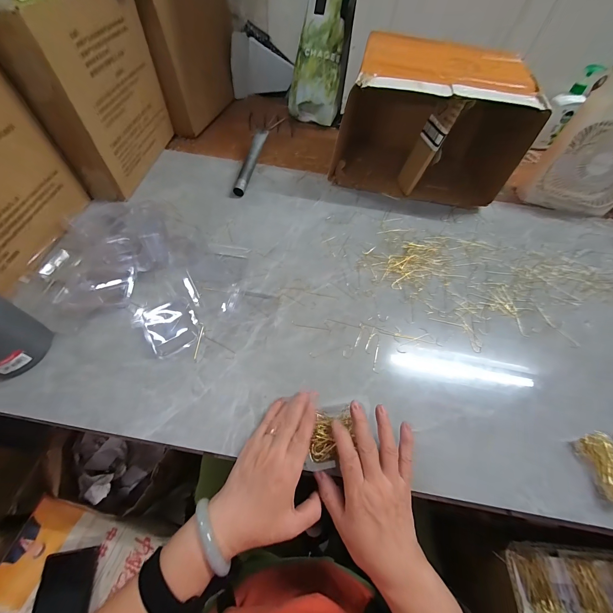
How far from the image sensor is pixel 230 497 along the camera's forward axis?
0.283 meters

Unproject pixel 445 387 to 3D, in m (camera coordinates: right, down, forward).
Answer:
(0.198, 0.115, 0.396)

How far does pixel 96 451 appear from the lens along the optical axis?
592mm

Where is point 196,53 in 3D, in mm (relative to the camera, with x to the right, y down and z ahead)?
(-259, -594, 652)

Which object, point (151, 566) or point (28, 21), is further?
point (28, 21)

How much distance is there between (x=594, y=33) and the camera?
0.700m

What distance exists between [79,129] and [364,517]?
26.93 inches

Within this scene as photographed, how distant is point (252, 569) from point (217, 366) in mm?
285

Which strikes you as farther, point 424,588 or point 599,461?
point 599,461

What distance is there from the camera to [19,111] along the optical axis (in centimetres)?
41.0

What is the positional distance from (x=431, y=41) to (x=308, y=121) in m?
0.345

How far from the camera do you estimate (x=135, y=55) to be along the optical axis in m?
0.542

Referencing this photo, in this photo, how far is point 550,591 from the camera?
424mm

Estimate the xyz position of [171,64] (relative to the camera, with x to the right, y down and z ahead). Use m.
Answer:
(-0.291, -0.523, 0.599)

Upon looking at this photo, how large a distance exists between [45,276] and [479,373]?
28.08 inches

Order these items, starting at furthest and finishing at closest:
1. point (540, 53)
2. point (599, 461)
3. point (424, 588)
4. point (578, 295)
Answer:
point (540, 53) → point (578, 295) → point (599, 461) → point (424, 588)

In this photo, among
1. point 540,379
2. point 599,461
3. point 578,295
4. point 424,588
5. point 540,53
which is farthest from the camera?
point 540,53

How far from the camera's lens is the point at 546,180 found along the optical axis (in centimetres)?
64.4

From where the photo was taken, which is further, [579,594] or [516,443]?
[579,594]

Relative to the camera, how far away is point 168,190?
58.1 centimetres

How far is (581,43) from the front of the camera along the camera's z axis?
0.721m

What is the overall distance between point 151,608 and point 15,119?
2.075 feet

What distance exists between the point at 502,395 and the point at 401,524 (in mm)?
233
